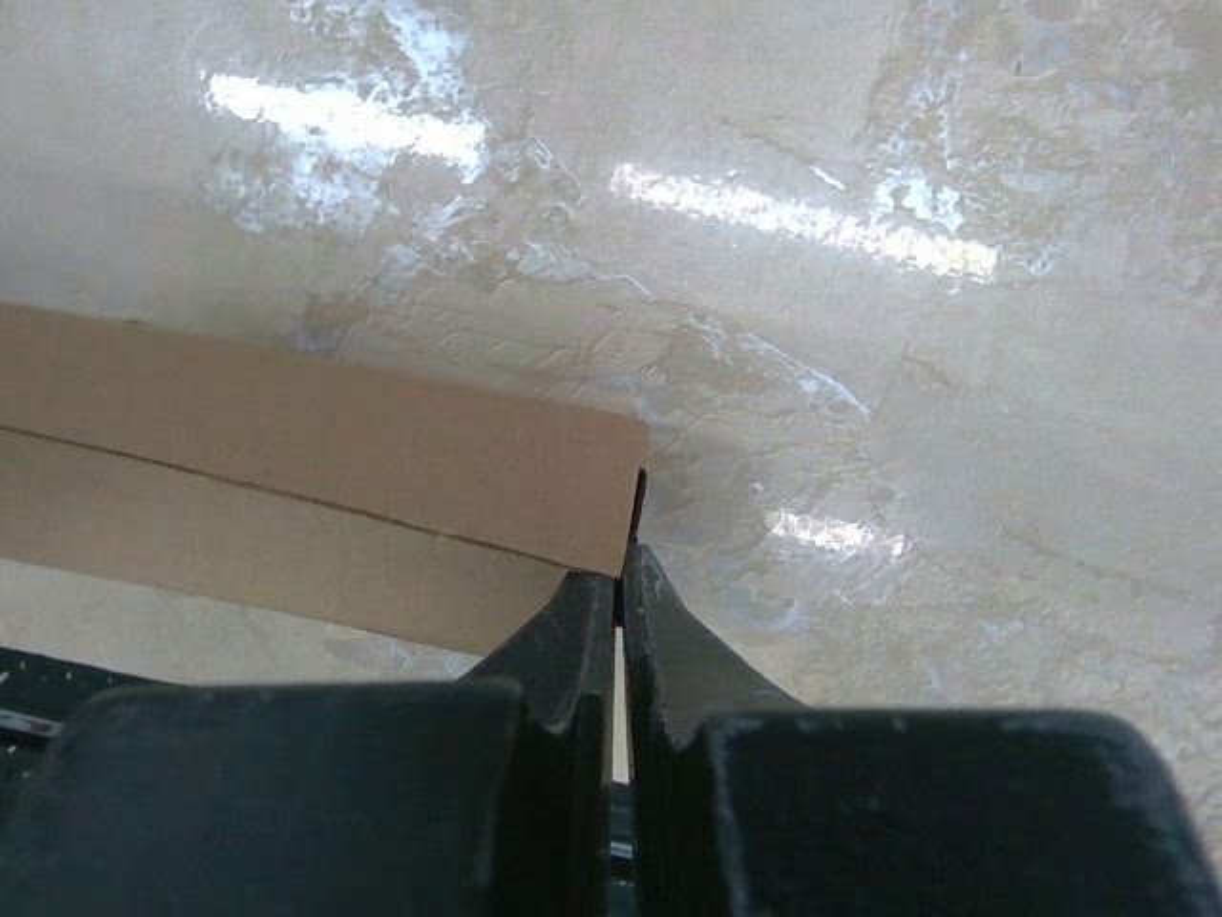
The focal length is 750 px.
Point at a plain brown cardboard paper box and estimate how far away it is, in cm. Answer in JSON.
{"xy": [252, 476], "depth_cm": 15.4}
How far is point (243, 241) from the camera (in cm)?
24.7
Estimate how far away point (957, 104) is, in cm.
22.8
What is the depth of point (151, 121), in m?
0.240
